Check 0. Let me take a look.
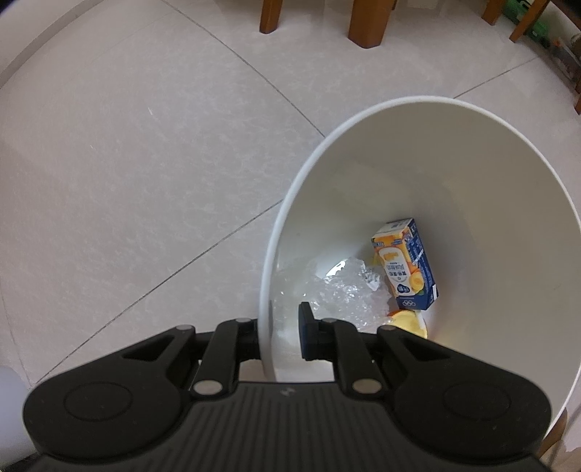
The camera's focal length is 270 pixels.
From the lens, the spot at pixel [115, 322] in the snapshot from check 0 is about 0.37 m away.
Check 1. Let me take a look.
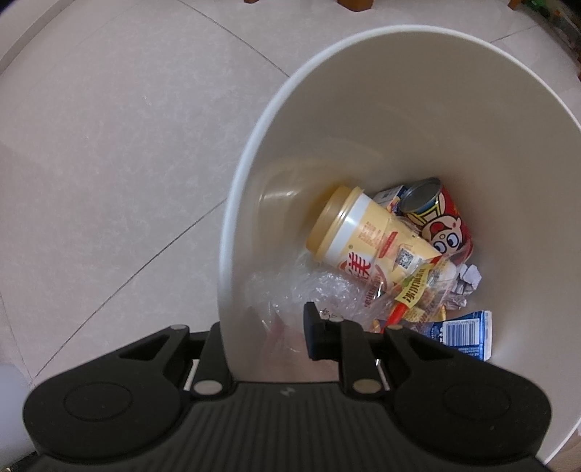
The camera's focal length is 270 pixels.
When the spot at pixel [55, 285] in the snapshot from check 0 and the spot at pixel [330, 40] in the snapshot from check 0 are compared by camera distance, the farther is the spot at pixel [330, 40] in the snapshot from check 0.
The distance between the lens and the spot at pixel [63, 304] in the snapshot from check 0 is 0.38 m.
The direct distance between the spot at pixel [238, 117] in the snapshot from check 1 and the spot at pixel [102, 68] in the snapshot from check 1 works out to 0.46 m.
